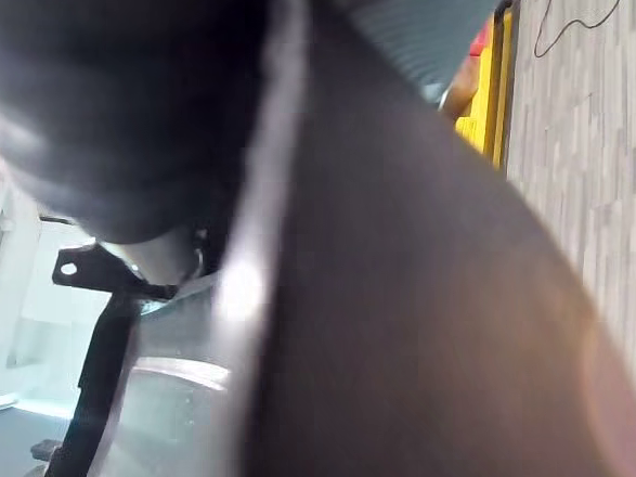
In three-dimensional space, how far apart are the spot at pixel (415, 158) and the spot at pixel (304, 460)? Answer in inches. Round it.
Around 3 inches.
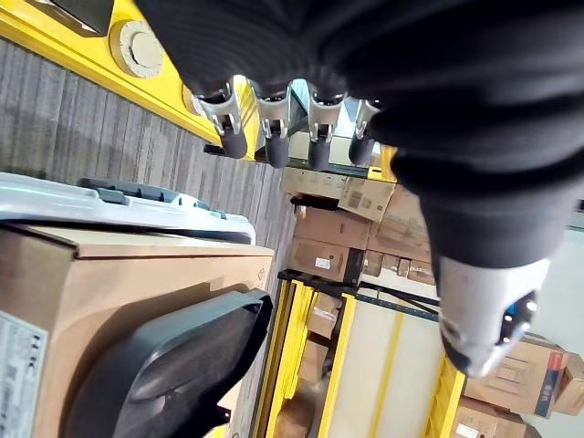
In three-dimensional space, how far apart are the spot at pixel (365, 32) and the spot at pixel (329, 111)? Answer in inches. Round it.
Around 4 inches.
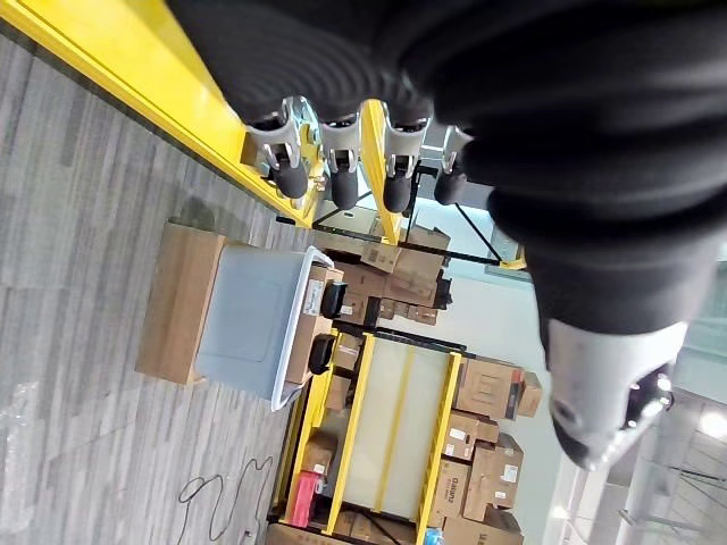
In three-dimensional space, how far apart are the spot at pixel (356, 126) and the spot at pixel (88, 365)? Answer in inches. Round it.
Around 41 inches.
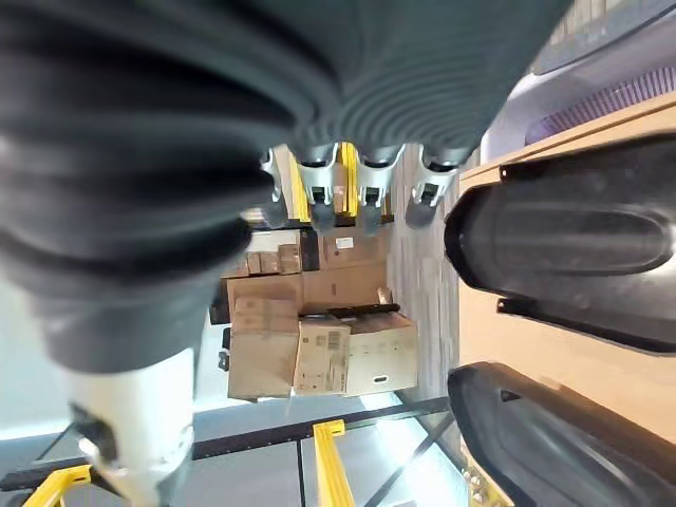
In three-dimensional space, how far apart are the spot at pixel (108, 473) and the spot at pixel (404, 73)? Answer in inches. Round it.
Around 6 inches.
